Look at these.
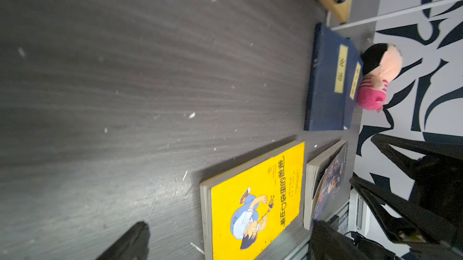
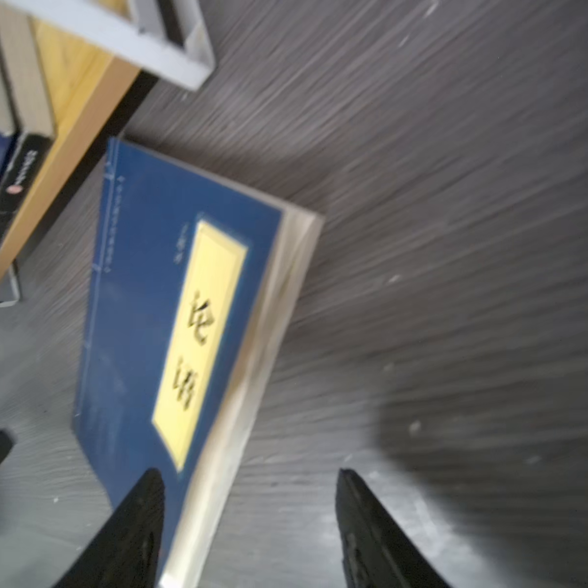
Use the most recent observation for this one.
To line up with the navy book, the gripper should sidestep left.
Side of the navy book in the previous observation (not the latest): right.
